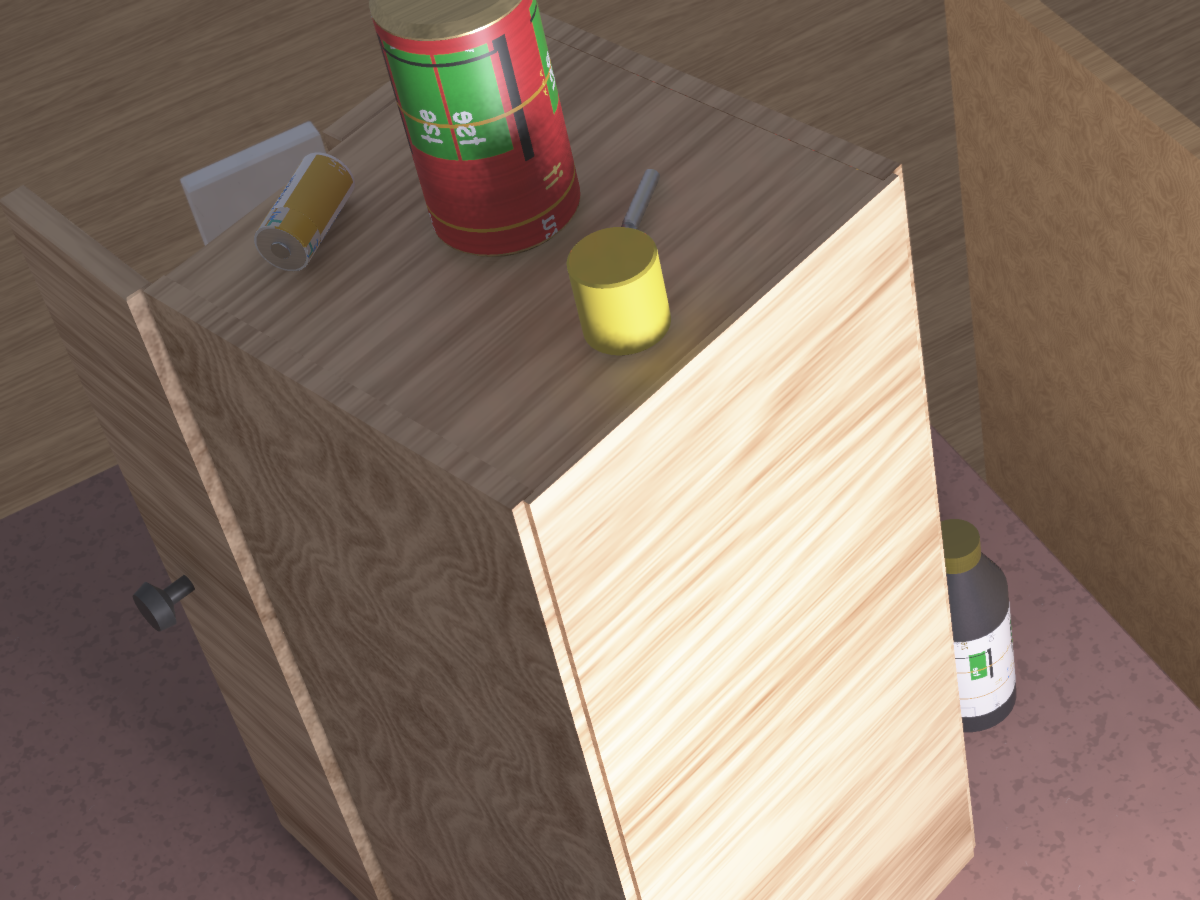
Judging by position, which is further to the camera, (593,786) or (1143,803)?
(1143,803)

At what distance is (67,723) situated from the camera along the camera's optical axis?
1567 mm

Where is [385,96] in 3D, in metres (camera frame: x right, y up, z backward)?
(-0.100, 0.165, -1.129)

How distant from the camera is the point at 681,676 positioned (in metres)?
1.06

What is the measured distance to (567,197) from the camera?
40.49 inches

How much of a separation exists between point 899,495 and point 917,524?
0.102ft

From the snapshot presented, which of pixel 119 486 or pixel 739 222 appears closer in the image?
pixel 739 222

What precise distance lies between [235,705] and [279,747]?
0.04 meters

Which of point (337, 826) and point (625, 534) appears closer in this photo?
point (625, 534)

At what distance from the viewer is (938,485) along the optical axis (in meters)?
1.58

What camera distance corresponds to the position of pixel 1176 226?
1670 mm

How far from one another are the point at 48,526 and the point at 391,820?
0.51m

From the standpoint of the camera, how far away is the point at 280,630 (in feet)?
4.01

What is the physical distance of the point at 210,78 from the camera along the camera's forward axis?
3.67 m

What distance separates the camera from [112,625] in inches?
63.84

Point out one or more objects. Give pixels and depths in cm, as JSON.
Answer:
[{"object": "battery", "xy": [304, 212], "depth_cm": 104.0}, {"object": "cylinder", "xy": [619, 290], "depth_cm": 95.1}]

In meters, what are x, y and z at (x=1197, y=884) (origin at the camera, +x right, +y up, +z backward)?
(0.331, -0.240, -1.340)

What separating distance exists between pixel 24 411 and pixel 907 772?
2.16 meters
